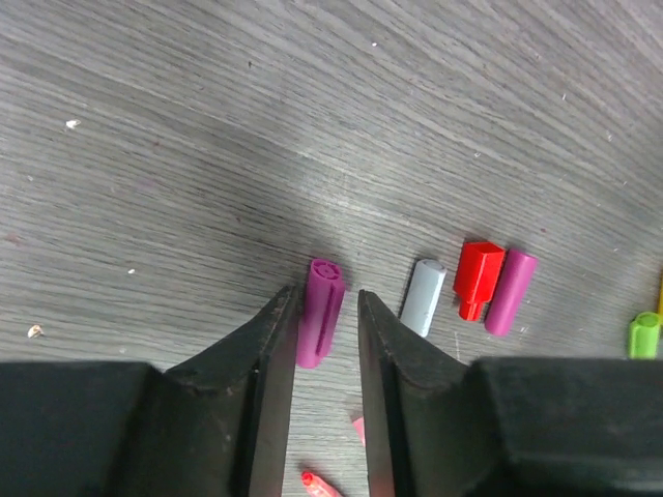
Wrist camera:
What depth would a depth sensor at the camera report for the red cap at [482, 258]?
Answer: 16.3 cm
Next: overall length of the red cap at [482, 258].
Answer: 3.5 cm
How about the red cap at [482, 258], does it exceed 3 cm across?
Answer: no
